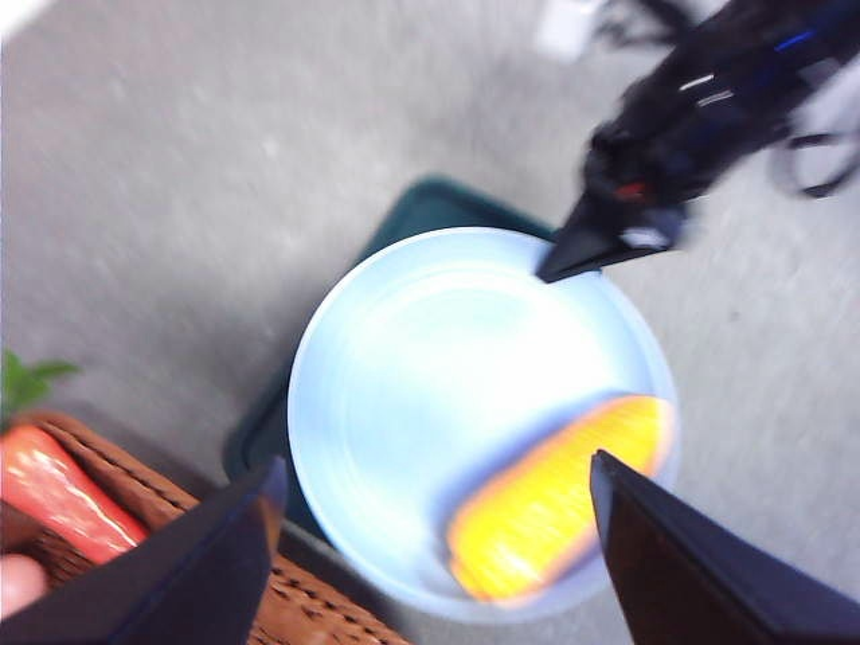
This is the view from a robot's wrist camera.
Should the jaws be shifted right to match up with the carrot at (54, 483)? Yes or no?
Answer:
No.
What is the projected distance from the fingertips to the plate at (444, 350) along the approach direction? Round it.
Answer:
Estimated 21 centimetres.
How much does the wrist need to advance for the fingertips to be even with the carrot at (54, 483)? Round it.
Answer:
The carrot at (54, 483) is 17 centimetres ahead.
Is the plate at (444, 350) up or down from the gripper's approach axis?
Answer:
Move the gripper down.
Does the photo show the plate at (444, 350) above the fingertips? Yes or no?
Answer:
Yes.
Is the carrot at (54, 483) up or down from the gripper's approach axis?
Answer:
It's down in the gripper's frame.
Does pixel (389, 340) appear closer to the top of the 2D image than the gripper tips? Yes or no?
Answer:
Yes.
